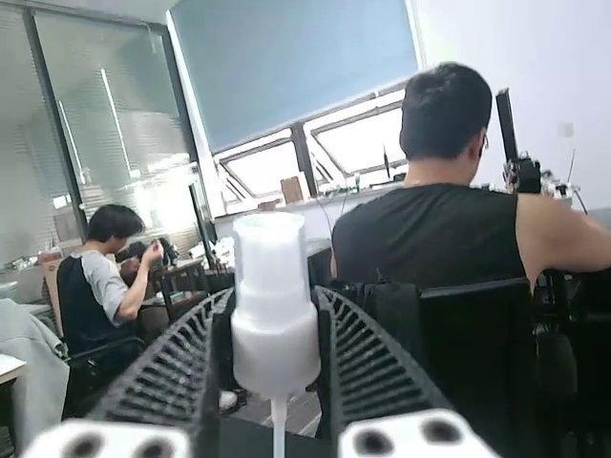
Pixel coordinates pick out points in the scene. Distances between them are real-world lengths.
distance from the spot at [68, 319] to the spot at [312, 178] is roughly 1.74 m
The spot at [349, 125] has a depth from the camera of 2.74 m.
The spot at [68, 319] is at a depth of 1.79 m.
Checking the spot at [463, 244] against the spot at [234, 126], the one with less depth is the spot at [463, 244].
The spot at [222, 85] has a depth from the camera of 3.34 m.
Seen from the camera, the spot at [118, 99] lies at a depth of 3.38 m.
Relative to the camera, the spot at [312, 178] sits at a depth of 3.00 m.
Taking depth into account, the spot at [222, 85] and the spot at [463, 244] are 2.98 m apart.
